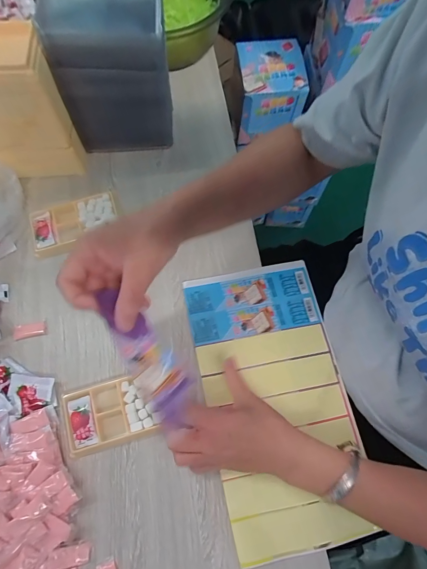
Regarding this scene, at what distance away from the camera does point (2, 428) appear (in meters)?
0.328

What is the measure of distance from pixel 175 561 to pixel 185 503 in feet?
0.184

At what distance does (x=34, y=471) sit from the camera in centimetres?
30.8

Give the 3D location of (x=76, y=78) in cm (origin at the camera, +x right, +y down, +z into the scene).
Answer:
(-17.6, -25.6, 42.0)

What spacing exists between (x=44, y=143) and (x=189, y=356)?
36.2cm

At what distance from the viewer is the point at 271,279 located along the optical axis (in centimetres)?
43.5

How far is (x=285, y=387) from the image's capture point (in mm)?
376

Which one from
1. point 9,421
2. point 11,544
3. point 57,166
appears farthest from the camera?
point 57,166

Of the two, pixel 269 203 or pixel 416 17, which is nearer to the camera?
pixel 416 17

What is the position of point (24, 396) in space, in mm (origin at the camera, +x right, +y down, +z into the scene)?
(-235, 140, 352)

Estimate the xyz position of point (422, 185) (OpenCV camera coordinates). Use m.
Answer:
(0.151, -0.069, 0.247)

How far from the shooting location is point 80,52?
39.6 centimetres

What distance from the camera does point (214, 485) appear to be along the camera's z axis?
1.060ft

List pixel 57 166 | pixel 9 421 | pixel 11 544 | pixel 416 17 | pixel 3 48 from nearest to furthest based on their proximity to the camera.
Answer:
pixel 416 17 → pixel 11 544 → pixel 9 421 → pixel 3 48 → pixel 57 166

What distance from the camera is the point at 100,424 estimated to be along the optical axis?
1.129 feet

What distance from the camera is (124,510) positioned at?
31.3cm

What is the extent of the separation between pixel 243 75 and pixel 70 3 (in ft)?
1.432

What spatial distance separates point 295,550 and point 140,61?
0.590m

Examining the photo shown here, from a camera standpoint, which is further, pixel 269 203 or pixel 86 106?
pixel 86 106

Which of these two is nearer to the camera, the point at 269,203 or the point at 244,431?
the point at 244,431

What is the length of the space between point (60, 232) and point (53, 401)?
242mm

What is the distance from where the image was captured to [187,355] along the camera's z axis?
0.386 m

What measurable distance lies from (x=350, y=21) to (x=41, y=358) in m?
0.804
